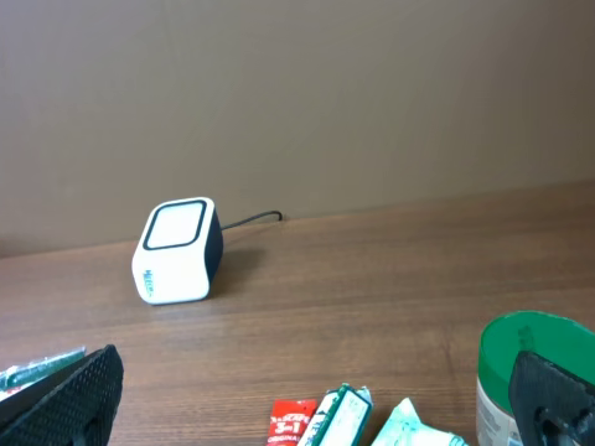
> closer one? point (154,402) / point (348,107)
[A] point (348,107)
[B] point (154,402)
B
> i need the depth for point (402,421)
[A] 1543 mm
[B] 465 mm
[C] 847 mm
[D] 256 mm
D
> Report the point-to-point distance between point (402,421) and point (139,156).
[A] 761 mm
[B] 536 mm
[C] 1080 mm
B
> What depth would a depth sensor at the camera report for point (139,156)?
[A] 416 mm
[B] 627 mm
B
